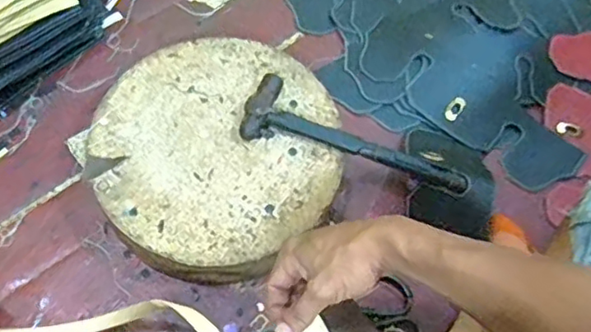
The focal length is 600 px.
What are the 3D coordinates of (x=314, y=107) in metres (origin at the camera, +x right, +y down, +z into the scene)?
(0.021, -0.071, 0.731)

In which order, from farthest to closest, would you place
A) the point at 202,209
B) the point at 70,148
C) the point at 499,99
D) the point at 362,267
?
the point at 499,99, the point at 70,148, the point at 202,209, the point at 362,267

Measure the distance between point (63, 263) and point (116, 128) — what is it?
0.560 feet

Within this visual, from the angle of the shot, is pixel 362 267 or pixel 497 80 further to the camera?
pixel 497 80

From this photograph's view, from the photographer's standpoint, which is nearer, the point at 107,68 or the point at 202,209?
the point at 202,209

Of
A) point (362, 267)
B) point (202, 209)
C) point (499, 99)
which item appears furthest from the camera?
point (499, 99)

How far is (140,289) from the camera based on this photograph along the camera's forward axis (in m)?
0.681

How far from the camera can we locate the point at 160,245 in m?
0.632

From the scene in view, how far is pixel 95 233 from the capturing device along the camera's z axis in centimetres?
70.6

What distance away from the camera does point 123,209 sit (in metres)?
0.646

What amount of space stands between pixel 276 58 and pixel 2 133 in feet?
1.228

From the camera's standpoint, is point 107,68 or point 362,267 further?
point 107,68

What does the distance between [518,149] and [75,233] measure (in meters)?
0.576

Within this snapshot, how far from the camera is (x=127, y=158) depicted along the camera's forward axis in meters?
0.679

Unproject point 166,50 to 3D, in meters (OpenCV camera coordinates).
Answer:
(-0.167, -0.149, 0.755)

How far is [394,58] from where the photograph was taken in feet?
2.805

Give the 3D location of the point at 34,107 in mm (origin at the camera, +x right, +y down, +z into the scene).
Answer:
(-354, -79, 776)

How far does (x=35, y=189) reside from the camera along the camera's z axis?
72.9 cm

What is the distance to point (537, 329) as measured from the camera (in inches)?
15.93

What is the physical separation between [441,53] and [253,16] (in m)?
0.275

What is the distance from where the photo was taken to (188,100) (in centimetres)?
72.3

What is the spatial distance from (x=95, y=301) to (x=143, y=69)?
0.288 metres

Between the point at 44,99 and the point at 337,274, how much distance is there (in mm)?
507
